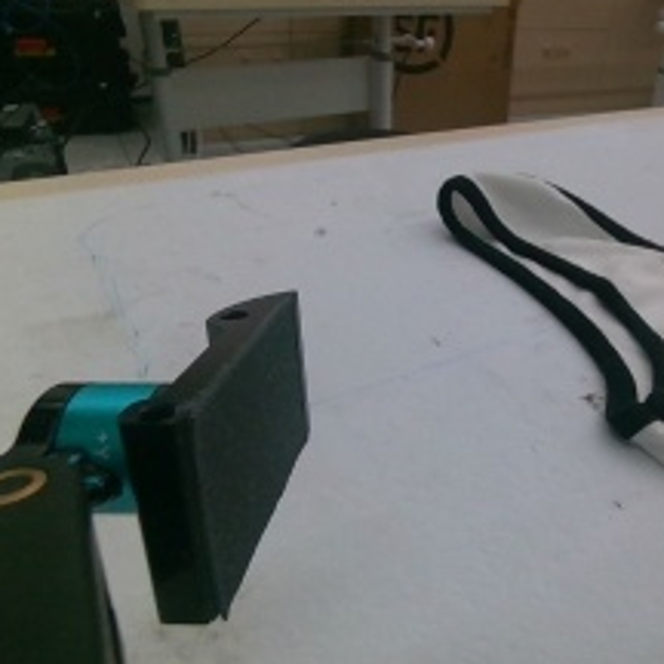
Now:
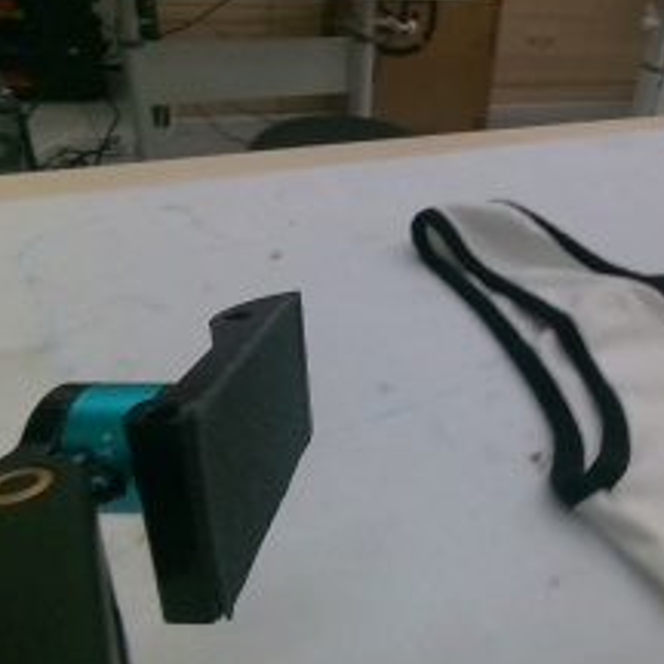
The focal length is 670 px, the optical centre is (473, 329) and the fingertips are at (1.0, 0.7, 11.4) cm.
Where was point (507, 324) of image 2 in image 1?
[546, 286]
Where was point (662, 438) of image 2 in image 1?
out of view
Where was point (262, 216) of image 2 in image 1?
[305, 199]
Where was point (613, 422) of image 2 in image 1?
[662, 364]
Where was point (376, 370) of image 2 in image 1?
[426, 326]
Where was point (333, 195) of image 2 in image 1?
[370, 179]
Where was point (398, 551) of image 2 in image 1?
[462, 481]
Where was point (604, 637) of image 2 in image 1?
out of view
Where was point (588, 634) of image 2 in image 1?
[655, 547]
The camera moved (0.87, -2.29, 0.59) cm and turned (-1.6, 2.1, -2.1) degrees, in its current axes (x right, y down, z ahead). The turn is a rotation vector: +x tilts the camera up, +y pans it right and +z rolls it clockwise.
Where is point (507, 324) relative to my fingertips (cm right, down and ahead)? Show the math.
Match in image 1: (546, 286)
Lens distortion: small
Without the rotation = (546, 286) rotated by (1.6, -2.1, 2.1) degrees = (523, 270)
Parallax in y = 270 - 324 = -54 px
Pixels from centre = 270 - 329 = -59 px
Depth = (focal length * move down - pixels from centre * move ahead) / parallax = (670 * (-2.29) - (-59) * 0.59) / (-54) = (-1534.3 - (-34.81)) / (-54) = -1499.49 / (-54) = 27.8 cm
Right of the camera = (x - centre x) * depth / focal length = (507 - 473) * 27.8 / 670 = 1.4 cm
Down from the camera = (y - centre y) * depth / focal length = (324 - 329) * 27.8 / 670 = -0.2 cm
Offset = (right, down, depth) - fingertips = (1.4, -0.2, 27.8) - (1.0, 0.7, 11.4) = (0.4, -0.9, 16.4) cm
Between the fingers? no
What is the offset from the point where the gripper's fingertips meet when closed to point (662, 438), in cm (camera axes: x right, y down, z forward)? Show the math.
Match in image 1: out of view, so can't triangulate
Depth ~ 22.5 cm
Right of the camera = (x - centre x) * depth / focal length = (662 - 473) * 22.5 / 670 = 6.3 cm
Down from the camera = (y - centre y) * depth / focal length = (438 - 329) * 22.5 / 670 = 3.7 cm
Offset = (right, down, depth) - fingertips = (6.3, 3.7, 22.5) - (1.0, 0.7, 11.4) = (5.3, 3.0, 11.1) cm
Between the fingers? no
